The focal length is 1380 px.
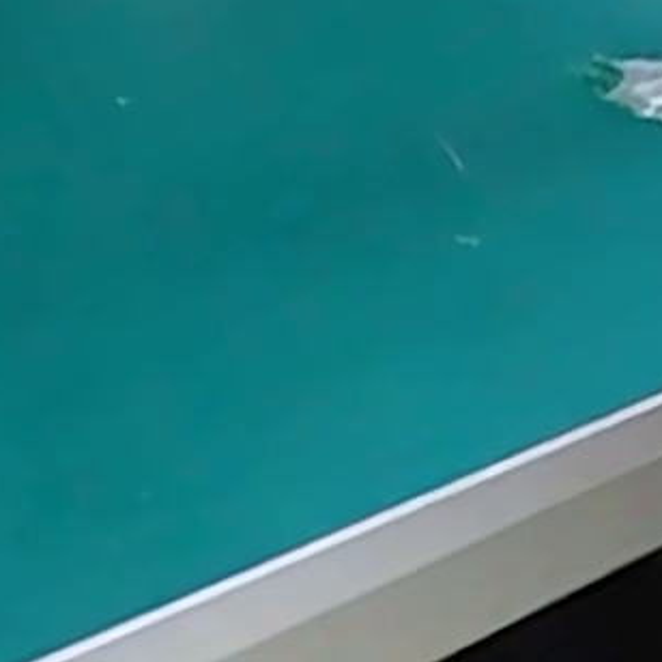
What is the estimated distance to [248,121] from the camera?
1.754 ft

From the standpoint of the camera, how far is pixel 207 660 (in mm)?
260

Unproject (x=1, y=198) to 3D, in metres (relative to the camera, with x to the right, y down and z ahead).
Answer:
(-0.119, -0.048, 0.496)

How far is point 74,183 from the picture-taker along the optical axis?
20.02 inches

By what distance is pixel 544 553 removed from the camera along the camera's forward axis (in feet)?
1.045

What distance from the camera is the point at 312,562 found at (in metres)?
0.264

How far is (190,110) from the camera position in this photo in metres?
0.526

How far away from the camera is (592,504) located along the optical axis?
0.320 meters

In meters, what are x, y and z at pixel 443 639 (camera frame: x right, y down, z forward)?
(0.026, 0.071, 0.315)

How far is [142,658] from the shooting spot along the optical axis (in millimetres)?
247

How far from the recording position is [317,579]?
26.8 centimetres
